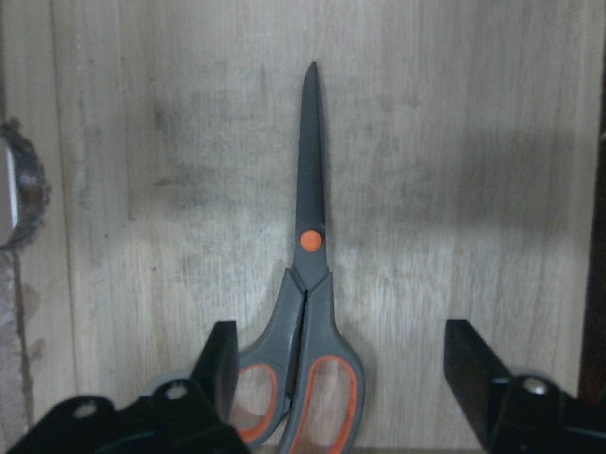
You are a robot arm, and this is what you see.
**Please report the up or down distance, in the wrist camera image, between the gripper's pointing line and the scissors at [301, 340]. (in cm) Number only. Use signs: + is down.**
+2.7

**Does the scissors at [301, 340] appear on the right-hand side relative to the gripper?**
no

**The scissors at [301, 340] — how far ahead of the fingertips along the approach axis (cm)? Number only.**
4.8

